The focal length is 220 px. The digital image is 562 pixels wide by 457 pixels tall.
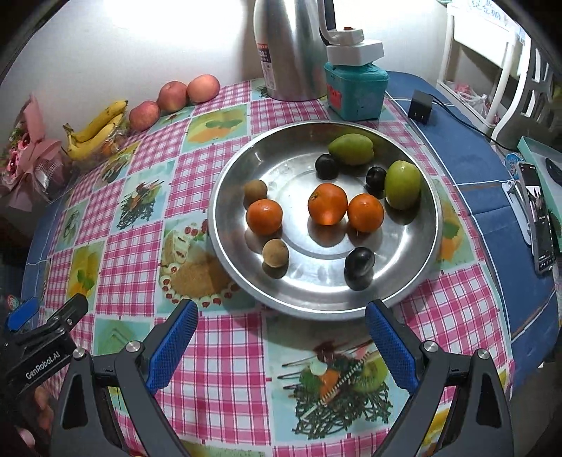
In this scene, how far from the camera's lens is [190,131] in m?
0.341

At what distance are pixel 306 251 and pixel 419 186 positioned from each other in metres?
0.139

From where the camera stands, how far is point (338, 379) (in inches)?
5.77

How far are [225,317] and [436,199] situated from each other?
0.805 ft

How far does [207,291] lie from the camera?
8.24 inches

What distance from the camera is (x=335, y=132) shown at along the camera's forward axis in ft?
0.819

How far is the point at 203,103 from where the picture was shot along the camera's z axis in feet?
1.316

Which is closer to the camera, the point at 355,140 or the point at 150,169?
the point at 355,140

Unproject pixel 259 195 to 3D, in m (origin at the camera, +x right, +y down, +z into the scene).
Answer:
(-0.023, -0.050, 0.231)

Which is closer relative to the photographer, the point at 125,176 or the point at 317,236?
the point at 317,236

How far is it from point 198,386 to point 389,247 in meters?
0.232

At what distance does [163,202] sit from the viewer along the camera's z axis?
275mm

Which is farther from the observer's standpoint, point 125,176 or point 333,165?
point 125,176

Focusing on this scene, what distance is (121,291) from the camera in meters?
0.224

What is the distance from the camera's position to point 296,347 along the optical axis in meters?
0.170

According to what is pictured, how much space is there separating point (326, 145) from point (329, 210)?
0.401 feet

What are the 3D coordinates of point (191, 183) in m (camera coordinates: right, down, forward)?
(-0.125, -0.083, 0.279)
